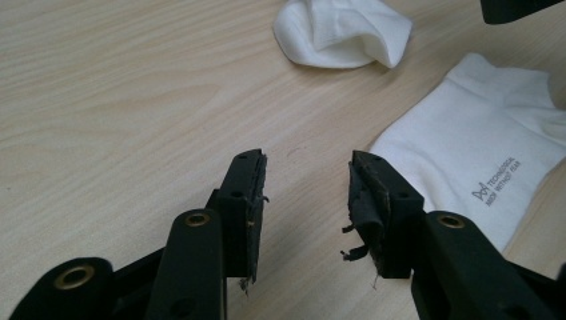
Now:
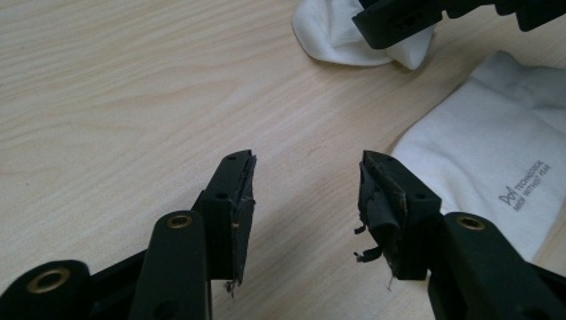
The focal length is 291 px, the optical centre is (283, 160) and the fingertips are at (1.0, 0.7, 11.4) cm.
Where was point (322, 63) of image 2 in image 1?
[302, 67]
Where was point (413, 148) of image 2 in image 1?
[389, 148]
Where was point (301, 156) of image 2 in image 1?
[281, 157]
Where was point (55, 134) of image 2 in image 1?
[37, 139]
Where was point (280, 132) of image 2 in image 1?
[261, 134]
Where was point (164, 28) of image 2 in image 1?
[147, 34]
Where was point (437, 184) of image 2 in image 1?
[413, 182]
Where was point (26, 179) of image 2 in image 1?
[7, 184]
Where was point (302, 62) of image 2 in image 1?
[282, 66]
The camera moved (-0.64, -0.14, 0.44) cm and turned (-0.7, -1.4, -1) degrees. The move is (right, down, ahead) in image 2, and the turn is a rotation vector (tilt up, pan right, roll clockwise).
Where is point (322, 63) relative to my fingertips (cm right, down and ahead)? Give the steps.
In image 1: (302, 67)
Lens distortion: small
Corrected for the turn = (302, 67) rotated by (0.7, 1.4, 1) degrees = (311, 63)
Disparity in x = 311 − 322 = -11 px
Pixels from centre = 311 − 283 = 28 px
Depth = (focal length × move right − pixels from centre × move ahead) ÷ disparity = (291 × (-0.64) − 28 × 0.44) ÷ (-11) = (-186.24 − 12.32) ÷ (-11) = -198.56 ÷ (-11) = 18.1 cm
Right of the camera = (x − centre x) × depth ÷ focal length = (322 − 283) × 18.1 ÷ 291 = 2.4 cm
Down from the camera = (y − centre y) × depth ÷ focal length = (63 − 160) × 18.1 ÷ 291 = -6.0 cm
Offset = (right, down, depth) − fingertips = (2.4, -6.0, 18.1) − (1.0, 0.7, 11.4) = (1.4, -6.7, 6.7) cm
Would closing now pinch that exact spot? no
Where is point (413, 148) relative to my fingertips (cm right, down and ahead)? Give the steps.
In image 1: (389, 148)
Lens distortion: small
Corrected for the turn = (389, 148) rotated by (0.7, 1.4, 1) degrees = (397, 146)
Disparity in x = 397 − 413 = -16 px
Pixels from centre = 397 − 283 = 114 px
Depth = (focal length × move right − pixels from centre × move ahead) ÷ disparity = (291 × (-0.64) − 114 × 0.44) ÷ (-16) = (-186.24 − 50.16) ÷ (-16) = -236.4 ÷ (-16) = 14.8 cm
Right of the camera = (x − centre x) × depth ÷ focal length = (413 − 283) × 14.8 ÷ 291 = 6.6 cm
Down from the camera = (y − centre y) × depth ÷ focal length = (148 − 160) × 14.8 ÷ 291 = -0.6 cm
Offset = (right, down, depth) − fingertips = (6.6, -0.6, 14.8) − (1.0, 0.7, 11.4) = (5.6, -1.3, 3.4) cm
Would closing now pinch that exact spot? no
